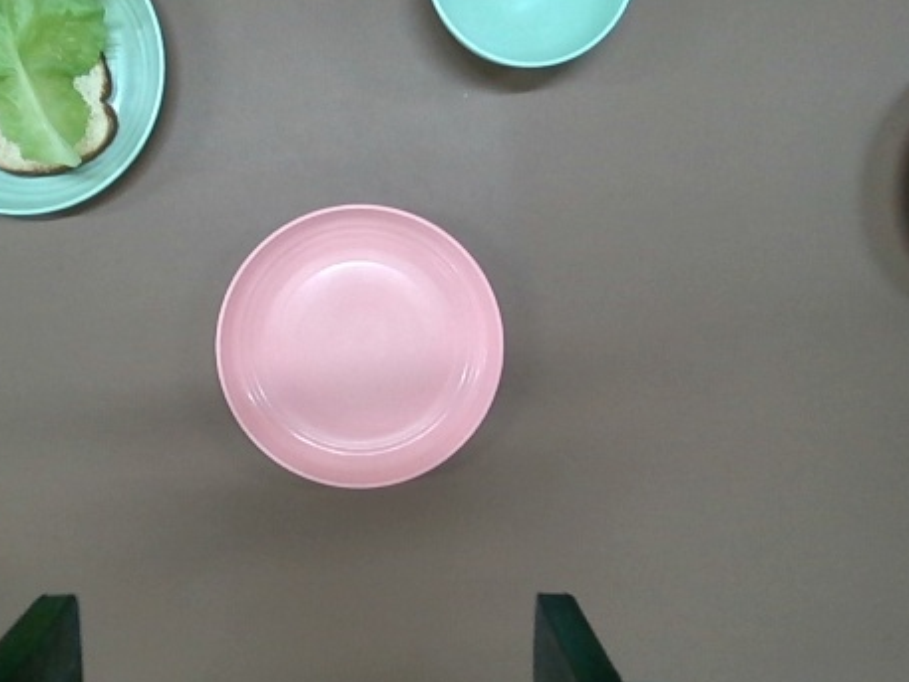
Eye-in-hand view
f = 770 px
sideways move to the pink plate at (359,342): Right by 1.0 cm.
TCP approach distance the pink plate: 39.3 cm.
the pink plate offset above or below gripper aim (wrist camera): Up by 1.2 cm.
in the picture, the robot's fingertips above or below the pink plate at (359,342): Below.
